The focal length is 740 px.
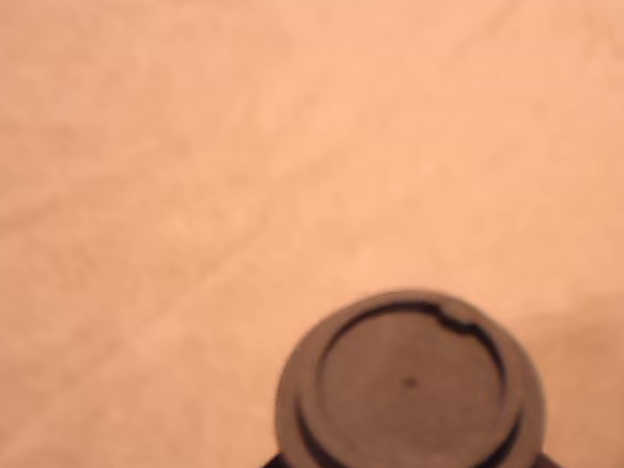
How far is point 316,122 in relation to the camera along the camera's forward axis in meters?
0.242

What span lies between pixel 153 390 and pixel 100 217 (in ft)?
0.202

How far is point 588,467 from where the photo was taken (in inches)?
6.30

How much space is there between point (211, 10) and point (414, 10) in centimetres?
7.6

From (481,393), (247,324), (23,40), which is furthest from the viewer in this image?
(23,40)

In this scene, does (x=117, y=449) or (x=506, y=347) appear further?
(x=117, y=449)

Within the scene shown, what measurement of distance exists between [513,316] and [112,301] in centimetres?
10.5

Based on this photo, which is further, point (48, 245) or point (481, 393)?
point (48, 245)

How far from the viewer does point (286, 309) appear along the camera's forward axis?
194 mm

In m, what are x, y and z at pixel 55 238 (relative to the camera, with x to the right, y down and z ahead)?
(-0.071, 0.002, 0.214)

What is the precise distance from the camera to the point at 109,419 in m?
0.176

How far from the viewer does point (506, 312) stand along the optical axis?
0.188 meters

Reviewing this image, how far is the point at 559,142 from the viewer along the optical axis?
0.230 m

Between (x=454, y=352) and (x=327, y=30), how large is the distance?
0.200 meters

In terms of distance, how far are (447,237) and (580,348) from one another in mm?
48

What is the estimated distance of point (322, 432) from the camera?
0.296ft

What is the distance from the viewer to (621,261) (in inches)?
7.76

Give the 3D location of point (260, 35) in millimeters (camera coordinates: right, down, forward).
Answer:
(-18, -72, 276)

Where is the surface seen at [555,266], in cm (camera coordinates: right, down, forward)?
(6.6, 0.9, 19.7)

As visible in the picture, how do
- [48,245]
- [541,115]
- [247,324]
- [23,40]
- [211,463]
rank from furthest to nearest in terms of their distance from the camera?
[23,40]
[541,115]
[48,245]
[247,324]
[211,463]

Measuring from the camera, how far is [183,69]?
26.4cm

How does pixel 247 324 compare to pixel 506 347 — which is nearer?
pixel 506 347

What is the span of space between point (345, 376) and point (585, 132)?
0.546 ft
